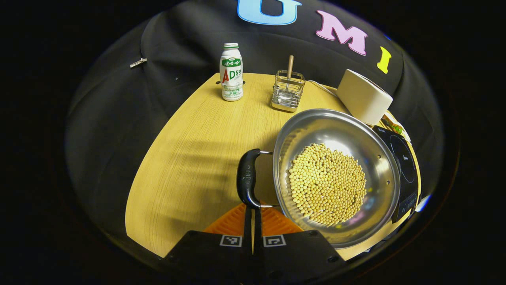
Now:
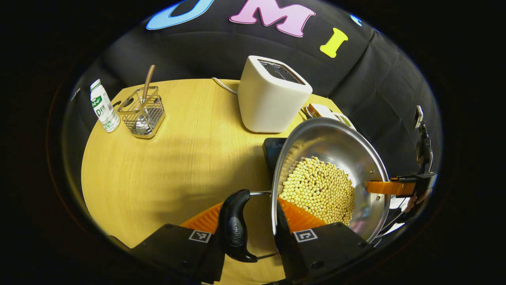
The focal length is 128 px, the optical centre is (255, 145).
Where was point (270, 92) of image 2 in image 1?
[377, 98]
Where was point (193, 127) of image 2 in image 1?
hidden
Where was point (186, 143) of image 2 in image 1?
hidden
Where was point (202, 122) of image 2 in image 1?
hidden
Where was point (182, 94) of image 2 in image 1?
hidden
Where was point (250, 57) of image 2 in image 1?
[351, 71]
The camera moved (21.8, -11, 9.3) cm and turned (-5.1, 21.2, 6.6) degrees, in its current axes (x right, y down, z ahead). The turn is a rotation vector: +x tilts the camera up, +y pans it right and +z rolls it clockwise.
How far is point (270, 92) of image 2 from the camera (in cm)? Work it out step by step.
In image 1: (377, 98)
Lens distortion: too large to triangulate
Depth by eye ~ 21.9 cm
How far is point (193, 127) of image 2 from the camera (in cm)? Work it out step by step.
In image 1: hidden, so can't triangulate
Depth by eye ~ 28.8 cm
